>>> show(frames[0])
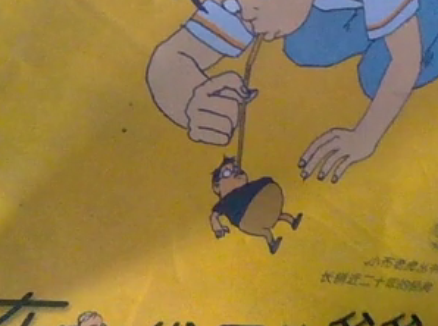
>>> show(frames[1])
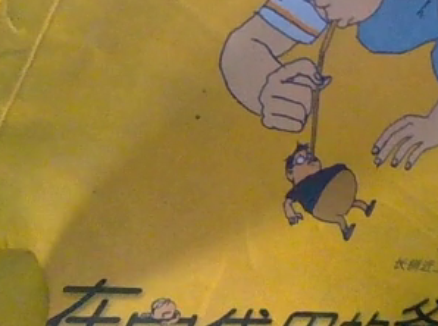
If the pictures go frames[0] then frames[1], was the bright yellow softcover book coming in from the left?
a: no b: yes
b

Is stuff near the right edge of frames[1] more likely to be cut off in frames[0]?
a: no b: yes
a

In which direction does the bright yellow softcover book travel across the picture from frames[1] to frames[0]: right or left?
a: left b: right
a

